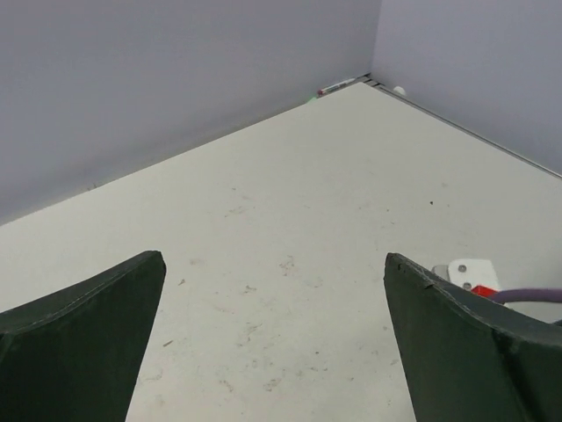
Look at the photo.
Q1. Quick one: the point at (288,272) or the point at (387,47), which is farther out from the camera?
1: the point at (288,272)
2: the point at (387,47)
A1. 2

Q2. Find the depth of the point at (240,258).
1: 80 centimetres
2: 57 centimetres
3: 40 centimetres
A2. 2

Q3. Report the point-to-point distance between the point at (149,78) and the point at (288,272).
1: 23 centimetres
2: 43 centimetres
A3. 2

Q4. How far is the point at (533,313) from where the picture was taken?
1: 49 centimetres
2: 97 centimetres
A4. 1

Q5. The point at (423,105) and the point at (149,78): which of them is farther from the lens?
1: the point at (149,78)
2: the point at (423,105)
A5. 2

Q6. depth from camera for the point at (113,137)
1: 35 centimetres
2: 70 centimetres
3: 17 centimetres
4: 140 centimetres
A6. 2

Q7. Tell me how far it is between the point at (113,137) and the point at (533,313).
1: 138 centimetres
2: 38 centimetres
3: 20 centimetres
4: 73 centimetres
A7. 4

